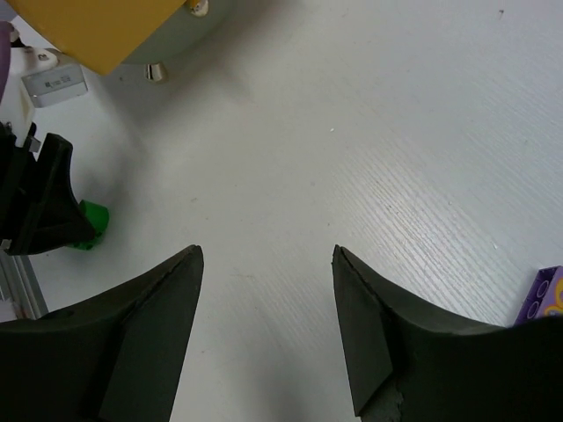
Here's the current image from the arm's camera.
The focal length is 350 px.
Question: What distance is there between the brass knob at (157,72) and the green lego at (95,215), in centimeters? A rough figure will do. Spell it out.
Answer: Eighteen centimetres

Question: Estimate depth: the spot at (187,262). Use centimeters. A rough figure will do. Spell it out.
Answer: Thirteen centimetres

Question: I'm trying to figure out if the brass knob at (157,72) or the spot at (369,140) is closer to the camera. Which?
Answer: The spot at (369,140)

Question: Find the distance between the green lego at (95,215) and the camera. Use centimeters. A rough figure will do. Spell it out.
Answer: Thirty-six centimetres

